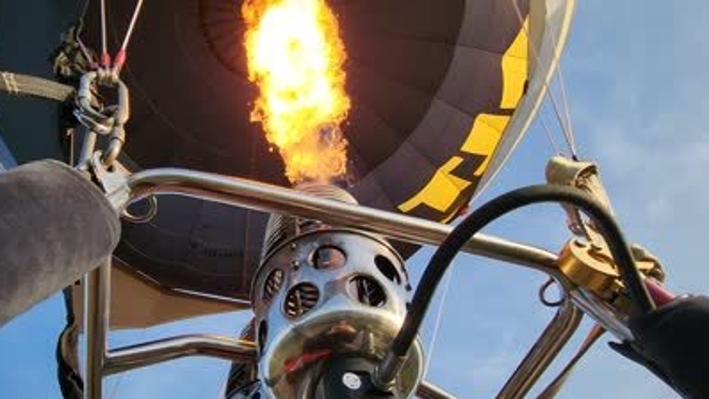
For the chrome metal tubing near (321, 214), the width is 0.03 m.
Looking at the black rubber hose near (494, 214) and the chrome metal tubing near (321, 214), what sits nearer the lens is the black rubber hose.
